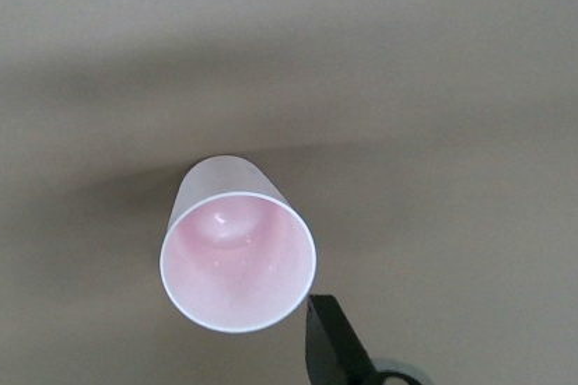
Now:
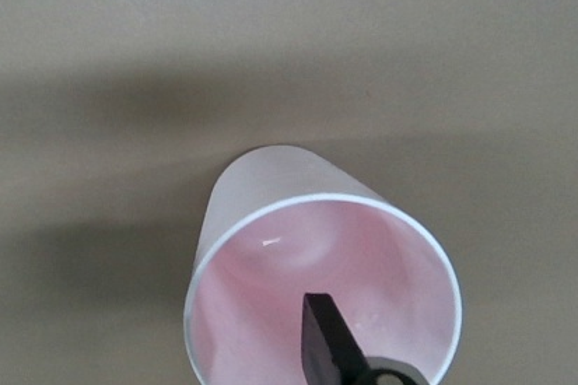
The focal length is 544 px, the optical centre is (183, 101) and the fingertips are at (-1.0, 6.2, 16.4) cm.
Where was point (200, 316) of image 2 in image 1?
[171, 264]
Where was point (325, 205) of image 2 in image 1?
[253, 199]
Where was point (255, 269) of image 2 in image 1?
[209, 237]
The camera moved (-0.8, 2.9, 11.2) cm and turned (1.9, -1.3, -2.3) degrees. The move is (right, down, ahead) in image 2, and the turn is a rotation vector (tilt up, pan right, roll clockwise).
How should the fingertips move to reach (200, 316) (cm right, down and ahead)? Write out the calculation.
Same point in image 1: (171, 264)
Lens distortion: small, but there's too little parallax to triangulate reliably
Depth by eye ≈ 15.9 cm
Right of the camera = (x - centre x) × depth / focal length = (200 - 183) × 15.9 / 544 = 0.5 cm
Down from the camera = (y - centre y) × depth / focal length = (316 - 101) × 15.9 / 544 = 6.3 cm
Offset = (right, down, depth) - fingertips = (0.5, 6.3, 15.9) - (-1.0, 6.2, 16.4) = (1.5, 0.1, -0.5) cm
Between the fingers? yes
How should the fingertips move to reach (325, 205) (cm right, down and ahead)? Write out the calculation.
Same point in image 1: (253, 199)
Lens distortion: small
With the camera's turn undone = (253, 199) rotated by (-1.9, 1.3, 2.3) degrees = (262, 221)
Disparity in x = 262 - 325 = -63 px
Pixels from centre = 262 - 183 = 79 px
Depth = (focal length × move right - pixels from centre × move ahead) / disparity = (544 × (-0.8) - 79 × 11.2) / (-63) = (-435.2 - 884.8) / (-63) = -1320 / (-63) = 21.0 cm
Right of the camera = (x - centre x) × depth / focal length = (325 - 183) × 21.0 / 544 = 5.5 cm
Down from the camera = (y - centre y) × depth / focal length = (205 - 101) × 21.0 / 544 = 4.0 cm
Offset = (right, down, depth) - fingertips = (5.5, 4.0, 21.0) - (-1.0, 6.2, 16.4) = (6.5, -2.2, 4.6) cm
Between the fingers? no
